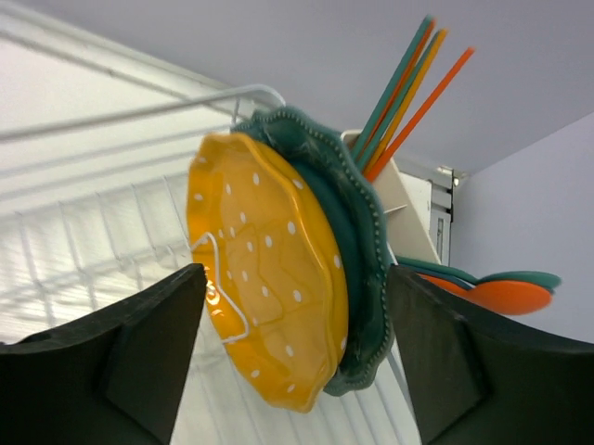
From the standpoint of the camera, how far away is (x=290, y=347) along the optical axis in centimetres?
24.2

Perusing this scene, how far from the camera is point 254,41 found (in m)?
0.35

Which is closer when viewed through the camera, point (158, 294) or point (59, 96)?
point (158, 294)

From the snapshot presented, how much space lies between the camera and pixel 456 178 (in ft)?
1.65

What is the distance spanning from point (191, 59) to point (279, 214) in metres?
0.26

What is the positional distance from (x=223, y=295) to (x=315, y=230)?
139mm

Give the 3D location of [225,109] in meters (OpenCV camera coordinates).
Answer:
(-0.076, -0.123, 0.402)

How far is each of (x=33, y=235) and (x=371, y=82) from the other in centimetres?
34.6

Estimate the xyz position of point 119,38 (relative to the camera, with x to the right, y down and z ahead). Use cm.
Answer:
(-18.2, -19.0, 37.7)

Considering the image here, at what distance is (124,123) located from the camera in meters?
0.36

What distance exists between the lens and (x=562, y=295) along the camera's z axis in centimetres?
34.1

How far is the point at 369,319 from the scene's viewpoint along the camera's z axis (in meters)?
0.20

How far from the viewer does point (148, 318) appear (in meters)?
0.09

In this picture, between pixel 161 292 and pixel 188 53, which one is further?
pixel 188 53

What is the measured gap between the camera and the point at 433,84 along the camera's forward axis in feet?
1.18

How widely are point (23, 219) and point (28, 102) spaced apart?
114mm

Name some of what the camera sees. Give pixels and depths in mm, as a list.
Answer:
- yellow white-dotted plate [269, 278]: 244 mm
- white cutlery caddy [408, 213]: 279 mm
- teal scalloped plate [367, 250]: 195 mm

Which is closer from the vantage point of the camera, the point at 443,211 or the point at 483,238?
the point at 483,238
